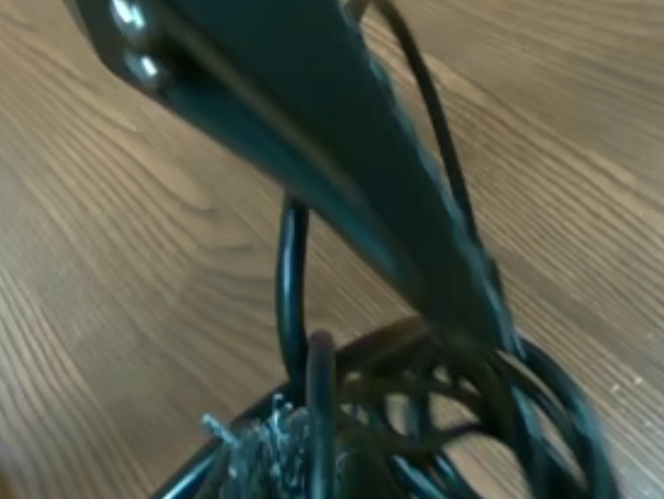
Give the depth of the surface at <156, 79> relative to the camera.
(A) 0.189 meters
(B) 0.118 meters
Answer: B
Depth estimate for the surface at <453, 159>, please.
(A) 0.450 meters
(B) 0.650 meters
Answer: A
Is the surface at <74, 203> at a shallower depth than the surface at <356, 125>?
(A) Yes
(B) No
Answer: B
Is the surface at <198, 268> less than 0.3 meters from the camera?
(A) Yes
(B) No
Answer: B
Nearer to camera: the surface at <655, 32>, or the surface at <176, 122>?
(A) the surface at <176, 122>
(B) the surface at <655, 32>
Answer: B
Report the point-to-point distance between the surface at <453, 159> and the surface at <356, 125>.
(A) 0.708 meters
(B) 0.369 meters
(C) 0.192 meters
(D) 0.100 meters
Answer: B
